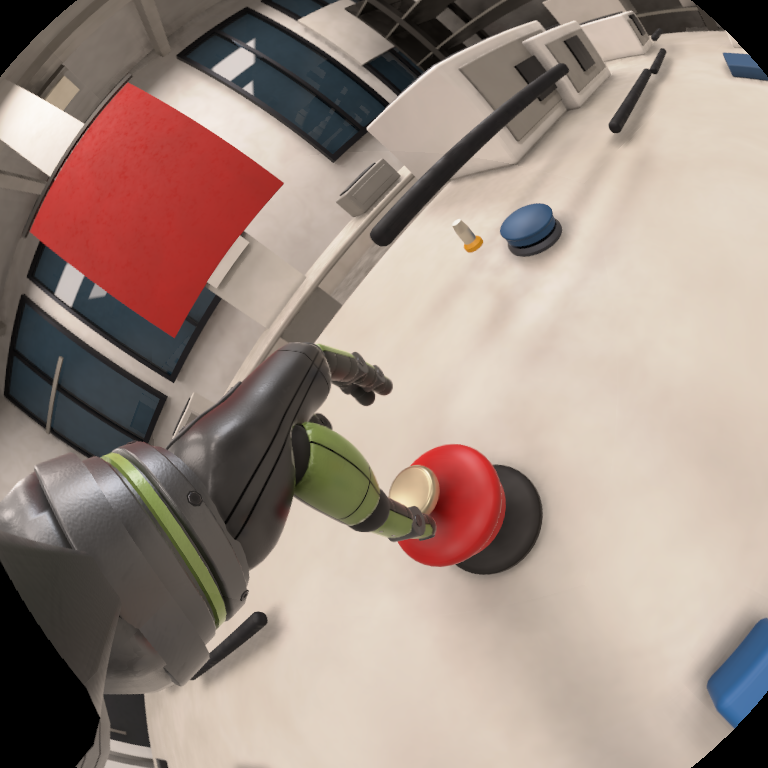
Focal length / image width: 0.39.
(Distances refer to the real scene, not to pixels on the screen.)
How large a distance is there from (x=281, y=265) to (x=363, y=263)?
2.206 m

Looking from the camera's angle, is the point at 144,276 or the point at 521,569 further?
the point at 144,276

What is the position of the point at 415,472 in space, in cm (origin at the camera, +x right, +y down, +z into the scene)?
(2.3, 6.5, 20.9)

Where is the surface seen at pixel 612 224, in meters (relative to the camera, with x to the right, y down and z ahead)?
(0.352, -0.245, 0.313)

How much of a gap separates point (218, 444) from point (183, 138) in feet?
7.333

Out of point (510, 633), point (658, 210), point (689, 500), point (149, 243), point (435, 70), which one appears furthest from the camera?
point (149, 243)

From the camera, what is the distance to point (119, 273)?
1281 millimetres

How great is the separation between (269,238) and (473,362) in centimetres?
403.8

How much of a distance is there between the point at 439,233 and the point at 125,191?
2.005m

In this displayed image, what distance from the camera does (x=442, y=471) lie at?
227mm

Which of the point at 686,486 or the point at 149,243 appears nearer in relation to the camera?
the point at 686,486

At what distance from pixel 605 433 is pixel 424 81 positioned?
89.3 centimetres

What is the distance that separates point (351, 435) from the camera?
536mm

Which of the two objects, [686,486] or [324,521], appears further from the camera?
[324,521]

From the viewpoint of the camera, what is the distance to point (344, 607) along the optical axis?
1.095 ft

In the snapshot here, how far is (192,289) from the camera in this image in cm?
155.7

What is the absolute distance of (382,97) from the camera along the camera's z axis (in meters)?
2.967

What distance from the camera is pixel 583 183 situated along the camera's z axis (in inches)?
15.51

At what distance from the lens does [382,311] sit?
0.705m

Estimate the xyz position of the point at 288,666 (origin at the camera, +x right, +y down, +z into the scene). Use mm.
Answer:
(-163, 482, 323)

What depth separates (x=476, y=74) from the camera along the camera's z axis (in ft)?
1.446

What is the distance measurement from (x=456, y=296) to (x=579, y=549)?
1.468 ft

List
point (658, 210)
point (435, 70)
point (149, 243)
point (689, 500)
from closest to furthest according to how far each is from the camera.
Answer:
point (689, 500)
point (658, 210)
point (435, 70)
point (149, 243)
